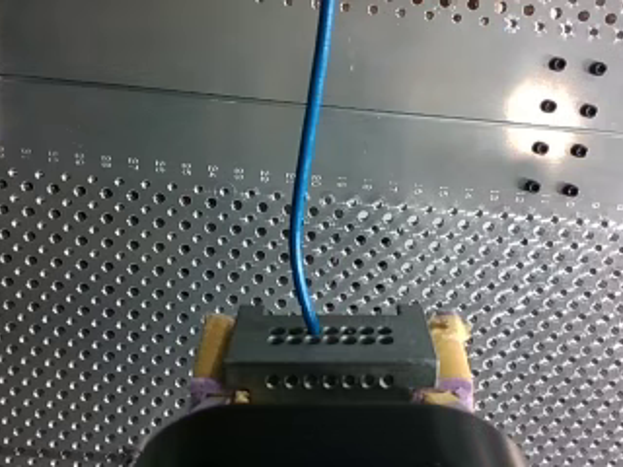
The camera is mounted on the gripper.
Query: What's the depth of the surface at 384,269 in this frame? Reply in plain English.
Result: Approximately 47.3 centimetres.
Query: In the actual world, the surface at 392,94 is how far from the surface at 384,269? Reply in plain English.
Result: It comes to 13.7 centimetres.
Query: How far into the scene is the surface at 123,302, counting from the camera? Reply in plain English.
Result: 48.4 centimetres from the camera.
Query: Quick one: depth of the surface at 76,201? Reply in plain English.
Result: The camera is 45.9 centimetres from the surface at 76,201.
